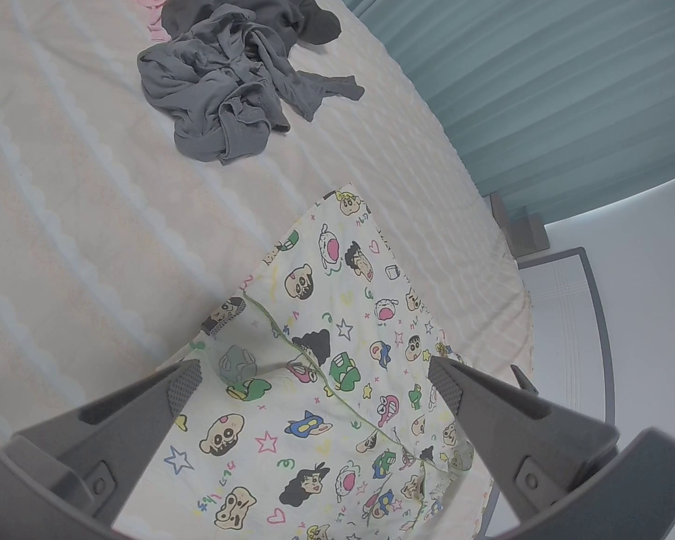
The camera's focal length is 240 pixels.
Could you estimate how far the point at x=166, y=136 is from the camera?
19.4 cm
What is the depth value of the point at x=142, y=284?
16.8 cm
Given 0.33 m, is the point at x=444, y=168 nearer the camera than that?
No
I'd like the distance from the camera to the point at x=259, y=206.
26.1 cm
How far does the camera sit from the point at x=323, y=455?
24.9 cm
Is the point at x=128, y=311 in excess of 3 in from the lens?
Yes
